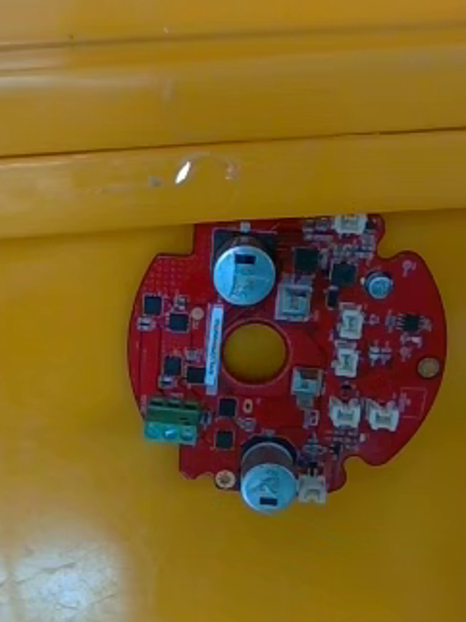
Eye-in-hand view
Now find how far the spot at [133, 47] is from the round red circuit board @ [284, 362].
Answer: They're about 0.098 m apart.
what is distance between the spot at [52, 47] and the spot at [232, 183]
Answer: Straight line: 0.078 m.
camera-to-round red circuit board @ [284, 362] minus camera-to-spot at [52, 47]?
Answer: About 0.033 m further away.
closest to cam between the spot at [232, 183] and the spot at [305, 249]?
Answer: The nearer one is the spot at [232, 183].
Could you estimate how much farther the spot at [181, 393] is from the camera than the spot at [133, 47]?
Answer: Around 0.030 m, I think.
depth of the spot at [403, 228]
Answer: Looks like 0.225 m.
distance from camera to the spot at [93, 422]?
Answer: It's roughly 0.229 m from the lens.
Tell me how far it is between the spot at [403, 228] and the spot at [305, 249].
Answer: Around 0.031 m, point to point.
